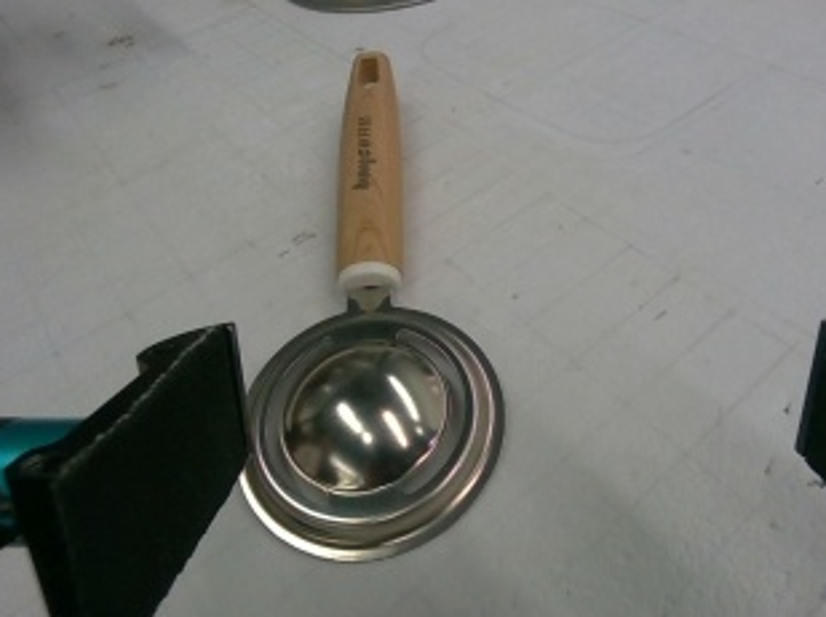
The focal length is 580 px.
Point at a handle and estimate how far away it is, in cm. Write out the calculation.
Location: (370, 185)
Opposite edges: (340, 180), (402, 180)
Size in pixels = 402 - 340 = 62 px
True size ≈ 2.1 cm
Depth = focal length × true size / size in pixels = 580 × 2.1 / 62 = 19.6 cm
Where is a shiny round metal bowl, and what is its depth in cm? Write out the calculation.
Location: (375, 399)
Opposite edges: (362, 559), (385, 307)
Size in pixels = √((385 - 362)² + (559 - 307)²) = 253 px
True size ≈ 7.2 cm
Depth = focal length × true size / size in pixels = 580 × 7.2 / 253 = 16.5 cm
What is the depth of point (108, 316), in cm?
19.9
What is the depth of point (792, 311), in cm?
17.3
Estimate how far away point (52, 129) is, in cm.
28.6
